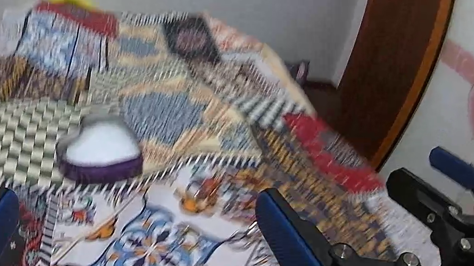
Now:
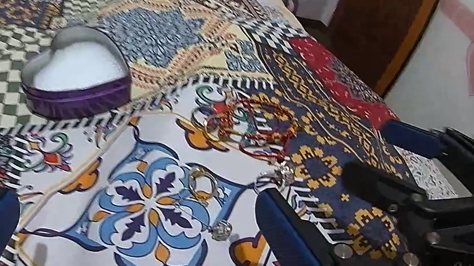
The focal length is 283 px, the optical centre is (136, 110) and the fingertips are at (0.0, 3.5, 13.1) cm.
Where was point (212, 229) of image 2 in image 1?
out of view
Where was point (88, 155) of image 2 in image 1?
[107, 214]
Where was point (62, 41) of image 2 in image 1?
[89, 121]
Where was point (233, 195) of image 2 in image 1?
[211, 247]
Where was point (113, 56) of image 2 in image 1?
[130, 138]
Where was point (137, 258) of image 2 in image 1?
out of view
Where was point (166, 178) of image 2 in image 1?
[164, 233]
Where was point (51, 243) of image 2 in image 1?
out of view
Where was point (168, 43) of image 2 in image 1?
[176, 125]
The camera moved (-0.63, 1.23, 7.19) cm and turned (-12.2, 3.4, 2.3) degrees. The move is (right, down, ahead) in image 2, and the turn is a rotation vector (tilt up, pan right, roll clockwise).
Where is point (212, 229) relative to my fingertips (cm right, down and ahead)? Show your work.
Same point in image 1: out of view, so can't triangulate
Depth ~ 14.0 cm
Right of the camera ~ 4.1 cm
Down from the camera ~ 6.5 cm
Offset = (right, down, depth) - fingertips = (4.1, 6.5, 14.0) - (0.0, 3.5, 13.1) = (4.1, 3.0, 0.9) cm
Is that point where the fingertips would close? no
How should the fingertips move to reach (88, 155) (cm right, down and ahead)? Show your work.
Same point in image 1: (107, 214)
Lens distortion: small
Corrected for the turn = (107, 214) rotated by (12.2, -3.4, -2.3) degrees = (95, 151)
Shift in x = 95 - 88 = 7 px, too small to triangulate
Depth ~ 21.5 cm
Right of the camera ~ -3.8 cm
Down from the camera ~ 3.5 cm
Offset = (right, down, depth) - fingertips = (-3.8, 3.5, 21.5) - (0.0, 3.5, 13.1) = (-3.8, 0.0, 8.4) cm
Is that point where the fingertips would close? no
